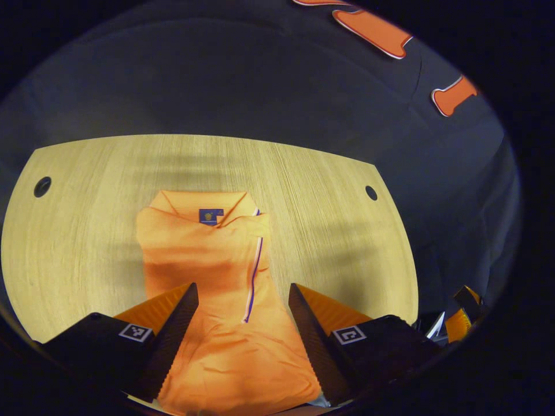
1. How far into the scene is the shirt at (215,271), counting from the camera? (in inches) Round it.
10 in
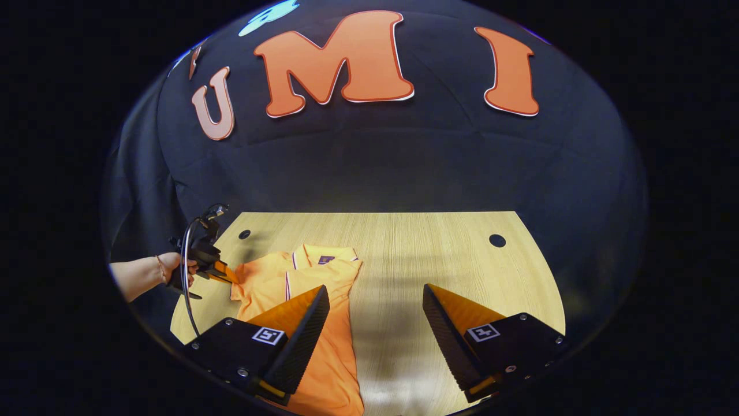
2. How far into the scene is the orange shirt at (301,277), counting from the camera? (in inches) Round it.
17 in
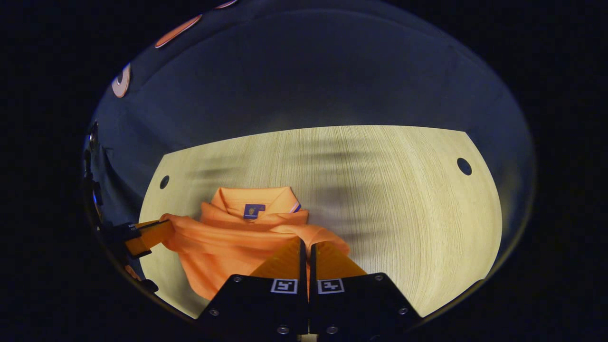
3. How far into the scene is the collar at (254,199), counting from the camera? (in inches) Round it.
11 in
